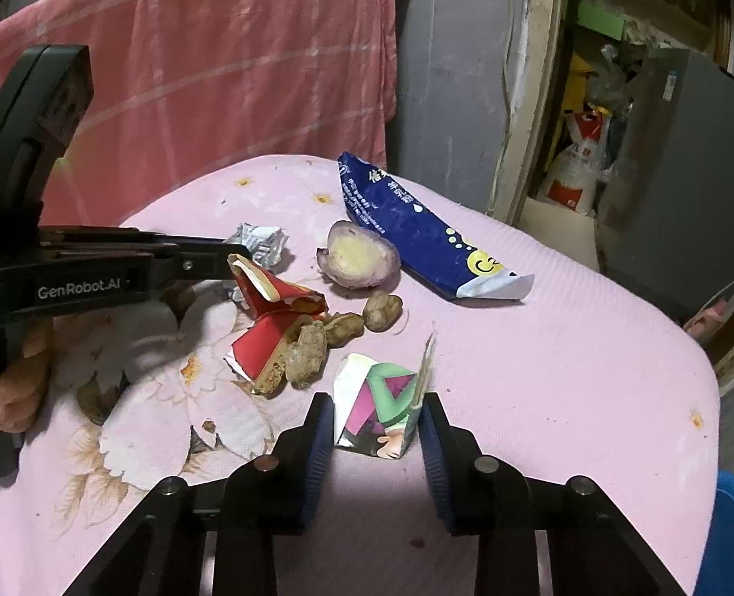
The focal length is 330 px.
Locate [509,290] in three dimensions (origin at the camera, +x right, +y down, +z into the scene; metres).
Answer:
(0.071, -0.005, 0.153)

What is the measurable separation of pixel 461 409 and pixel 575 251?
3.880 ft

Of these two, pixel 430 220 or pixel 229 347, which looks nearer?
pixel 229 347

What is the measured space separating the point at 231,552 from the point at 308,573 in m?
0.046

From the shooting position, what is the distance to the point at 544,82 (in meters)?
0.414

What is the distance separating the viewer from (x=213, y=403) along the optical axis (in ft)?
0.371

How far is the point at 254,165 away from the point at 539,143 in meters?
0.567

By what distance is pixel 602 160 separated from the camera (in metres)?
1.046

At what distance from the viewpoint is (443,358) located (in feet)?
0.455

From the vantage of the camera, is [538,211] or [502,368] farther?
[538,211]

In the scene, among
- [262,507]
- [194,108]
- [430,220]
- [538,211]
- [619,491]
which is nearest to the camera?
[262,507]

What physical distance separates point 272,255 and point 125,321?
3.59 inches

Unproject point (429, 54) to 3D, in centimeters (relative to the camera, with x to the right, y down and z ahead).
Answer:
(11.0, -44.3, 46.2)

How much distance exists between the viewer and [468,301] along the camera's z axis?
16.3cm

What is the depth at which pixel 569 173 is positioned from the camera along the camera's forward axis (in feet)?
3.766

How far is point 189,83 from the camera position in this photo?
0.747 feet

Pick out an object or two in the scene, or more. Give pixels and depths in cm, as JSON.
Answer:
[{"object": "carton", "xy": [380, 408], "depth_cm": 11.6}]

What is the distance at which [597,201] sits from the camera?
1.161m
